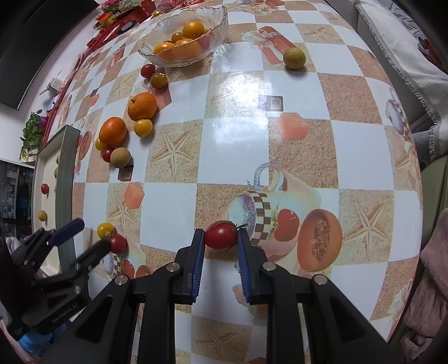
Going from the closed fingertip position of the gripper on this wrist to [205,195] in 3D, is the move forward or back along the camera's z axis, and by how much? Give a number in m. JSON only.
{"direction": "forward", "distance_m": 0.022}

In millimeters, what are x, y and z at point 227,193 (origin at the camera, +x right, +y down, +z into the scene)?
(6, 2, 147)

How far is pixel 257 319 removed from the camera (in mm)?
124

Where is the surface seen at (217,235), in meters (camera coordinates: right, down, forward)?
(-0.001, 0.030, 0.112)

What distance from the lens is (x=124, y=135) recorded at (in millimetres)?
180

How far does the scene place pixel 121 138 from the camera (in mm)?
177

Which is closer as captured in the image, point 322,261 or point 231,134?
point 322,261

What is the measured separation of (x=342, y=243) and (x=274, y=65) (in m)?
0.20

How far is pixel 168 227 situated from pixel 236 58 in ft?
0.68

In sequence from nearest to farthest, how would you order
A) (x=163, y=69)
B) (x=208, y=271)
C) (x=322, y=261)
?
(x=322, y=261), (x=208, y=271), (x=163, y=69)

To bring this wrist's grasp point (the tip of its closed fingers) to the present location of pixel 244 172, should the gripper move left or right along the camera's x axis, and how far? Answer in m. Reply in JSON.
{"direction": "right", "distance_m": 0.020}

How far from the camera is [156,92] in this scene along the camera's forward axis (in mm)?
188

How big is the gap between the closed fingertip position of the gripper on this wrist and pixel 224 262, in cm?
2.7

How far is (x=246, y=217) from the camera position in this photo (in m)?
0.14

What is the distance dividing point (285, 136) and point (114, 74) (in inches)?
13.03

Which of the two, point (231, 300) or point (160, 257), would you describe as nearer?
point (231, 300)

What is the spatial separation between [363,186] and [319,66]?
0.14 meters

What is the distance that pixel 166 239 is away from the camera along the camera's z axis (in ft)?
0.51

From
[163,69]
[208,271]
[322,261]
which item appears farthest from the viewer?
[163,69]

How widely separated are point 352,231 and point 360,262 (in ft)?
0.10

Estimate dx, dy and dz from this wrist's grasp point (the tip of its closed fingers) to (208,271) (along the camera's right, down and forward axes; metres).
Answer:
(-0.012, 0.035, 0.013)

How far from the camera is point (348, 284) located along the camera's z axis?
0.10 m

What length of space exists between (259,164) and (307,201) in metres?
0.05

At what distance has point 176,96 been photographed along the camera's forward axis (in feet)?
0.58

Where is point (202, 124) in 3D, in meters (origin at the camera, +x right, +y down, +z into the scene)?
(-0.018, -0.067, 0.162)

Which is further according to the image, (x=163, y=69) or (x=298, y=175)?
(x=163, y=69)

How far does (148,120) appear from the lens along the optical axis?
16.5 centimetres
